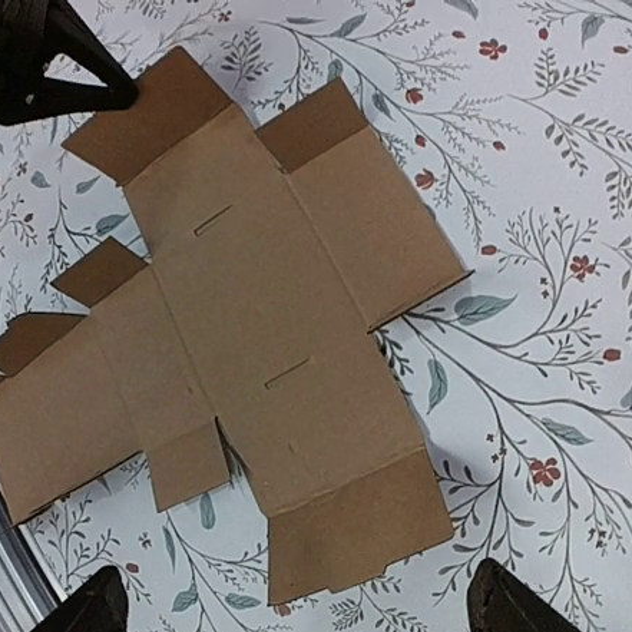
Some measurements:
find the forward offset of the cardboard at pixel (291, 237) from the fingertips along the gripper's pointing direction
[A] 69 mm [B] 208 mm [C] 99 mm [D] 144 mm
B
